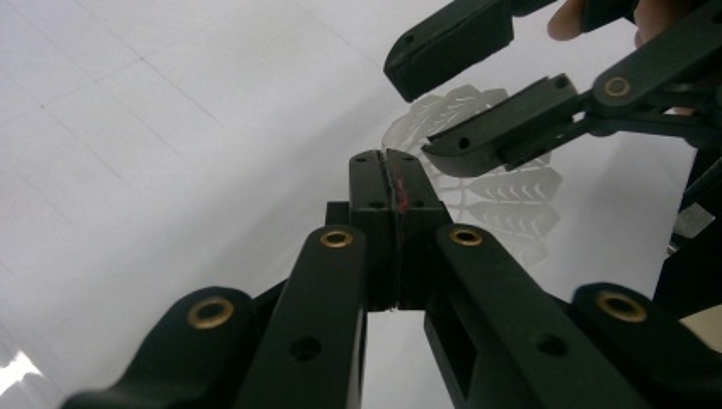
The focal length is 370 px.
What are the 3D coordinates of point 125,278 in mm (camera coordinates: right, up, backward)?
(-109, -34, -169)

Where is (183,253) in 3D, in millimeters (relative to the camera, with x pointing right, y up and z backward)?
(-87, -24, -180)

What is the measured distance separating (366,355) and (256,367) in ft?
0.462

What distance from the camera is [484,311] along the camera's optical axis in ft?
0.189

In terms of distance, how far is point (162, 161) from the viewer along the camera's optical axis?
7.87 inches

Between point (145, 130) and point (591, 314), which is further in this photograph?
point (145, 130)

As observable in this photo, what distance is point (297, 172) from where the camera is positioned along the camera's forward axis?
0.217m

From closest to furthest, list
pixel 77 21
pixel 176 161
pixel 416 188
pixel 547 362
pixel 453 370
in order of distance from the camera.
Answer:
pixel 547 362, pixel 453 370, pixel 416 188, pixel 176 161, pixel 77 21

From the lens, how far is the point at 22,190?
0.576 feet

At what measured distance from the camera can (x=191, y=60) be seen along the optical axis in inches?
9.29

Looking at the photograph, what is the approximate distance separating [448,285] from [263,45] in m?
0.240

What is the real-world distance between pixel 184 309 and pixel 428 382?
151 millimetres

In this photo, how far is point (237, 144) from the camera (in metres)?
0.216

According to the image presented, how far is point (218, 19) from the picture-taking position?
258mm

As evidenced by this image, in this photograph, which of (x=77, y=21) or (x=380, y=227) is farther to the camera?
(x=77, y=21)

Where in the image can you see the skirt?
(501, 200)

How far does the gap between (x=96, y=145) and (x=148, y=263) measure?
7.4 centimetres

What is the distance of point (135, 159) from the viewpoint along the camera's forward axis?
0.197 metres
